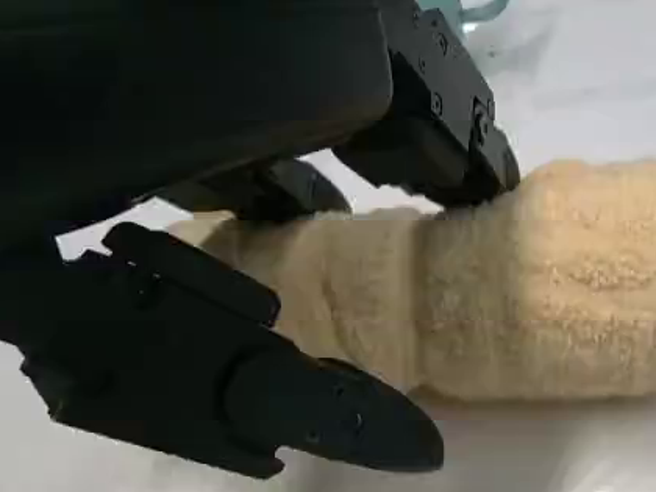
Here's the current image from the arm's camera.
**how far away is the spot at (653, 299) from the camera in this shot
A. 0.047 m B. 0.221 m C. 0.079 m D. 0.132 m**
D

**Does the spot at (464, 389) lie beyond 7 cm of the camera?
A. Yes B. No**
A

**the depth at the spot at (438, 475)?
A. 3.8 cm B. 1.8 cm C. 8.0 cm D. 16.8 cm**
D

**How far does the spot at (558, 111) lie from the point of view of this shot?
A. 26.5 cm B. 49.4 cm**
A

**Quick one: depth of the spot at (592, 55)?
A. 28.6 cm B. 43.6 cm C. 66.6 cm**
A

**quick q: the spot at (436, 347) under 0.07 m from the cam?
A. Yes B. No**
B

